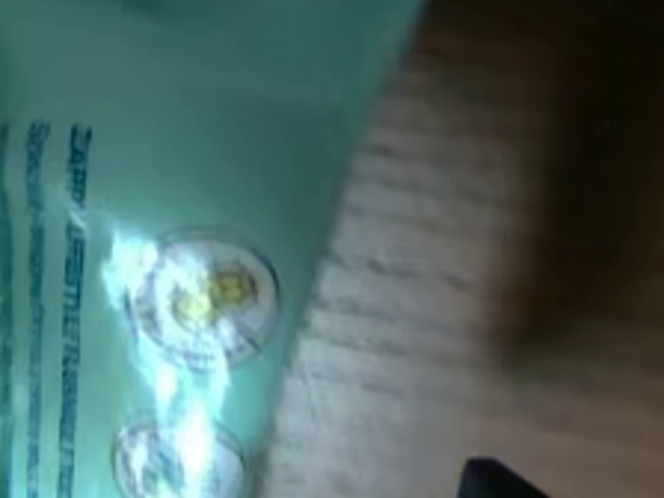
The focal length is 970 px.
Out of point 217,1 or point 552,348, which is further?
point 552,348

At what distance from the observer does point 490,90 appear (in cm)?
9.9

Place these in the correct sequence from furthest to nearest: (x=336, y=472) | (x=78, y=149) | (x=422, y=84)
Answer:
(x=336, y=472) → (x=422, y=84) → (x=78, y=149)

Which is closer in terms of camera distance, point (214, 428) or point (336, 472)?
point (214, 428)

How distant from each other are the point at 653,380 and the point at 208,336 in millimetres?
54

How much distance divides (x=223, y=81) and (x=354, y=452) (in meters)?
0.06

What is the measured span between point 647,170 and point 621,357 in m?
0.02

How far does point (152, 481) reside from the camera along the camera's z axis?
9.0 cm

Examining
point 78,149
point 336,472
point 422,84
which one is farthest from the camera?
point 336,472

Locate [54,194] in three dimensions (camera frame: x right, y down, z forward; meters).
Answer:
(-0.022, -0.004, 0.076)

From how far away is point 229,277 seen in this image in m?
0.08

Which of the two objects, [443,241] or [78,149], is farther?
[443,241]

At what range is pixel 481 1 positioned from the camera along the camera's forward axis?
0.310 ft

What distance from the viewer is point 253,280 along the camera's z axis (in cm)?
8.0

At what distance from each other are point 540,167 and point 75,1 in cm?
5.0

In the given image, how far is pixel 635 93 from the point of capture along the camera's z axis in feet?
0.32

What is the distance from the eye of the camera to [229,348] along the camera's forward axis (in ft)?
0.27

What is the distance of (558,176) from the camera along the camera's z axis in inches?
4.04

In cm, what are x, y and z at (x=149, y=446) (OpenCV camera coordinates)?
(-1.7, 1.8, 8.8)

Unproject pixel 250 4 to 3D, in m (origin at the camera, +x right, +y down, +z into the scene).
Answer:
(-0.007, -0.020, 0.079)

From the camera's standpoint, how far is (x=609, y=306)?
0.359 feet

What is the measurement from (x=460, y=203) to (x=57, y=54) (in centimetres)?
4.7
